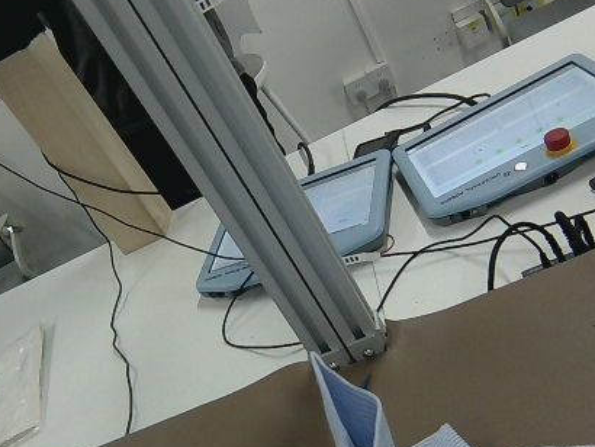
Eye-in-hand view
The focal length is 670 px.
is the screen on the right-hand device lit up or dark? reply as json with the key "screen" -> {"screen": "lit up"}
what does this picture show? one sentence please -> a white table with two blue-grey touchscreen devices, a grey metal post, black cables and a brown surface in front.
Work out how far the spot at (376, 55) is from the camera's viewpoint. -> Approximately 2.418 m.
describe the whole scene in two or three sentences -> a grooved grey metal post slants across the view, with a brown surface and some light blue fabric-like material near its base. behind it, two blue-grey devices with screens sit on a white table, one with a red button on a yellow ring, and black cables run around them. a pale wooden piece stands on the left and there are sockets on the wall at the back.
